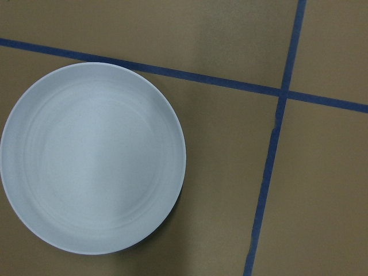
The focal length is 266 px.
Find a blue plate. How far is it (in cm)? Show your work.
Location: (92, 158)
Opposite edges: (93, 62), (93, 254)
Size in the image = 254 - 62 = 192 px
Real size ≈ 22.7 cm
Distance from the camera = focal length · real size / size in the image = 266 · 22.7 / 192 = 31.4 cm
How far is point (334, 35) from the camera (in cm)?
32.9
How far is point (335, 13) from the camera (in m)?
0.33
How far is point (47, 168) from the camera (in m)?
0.34
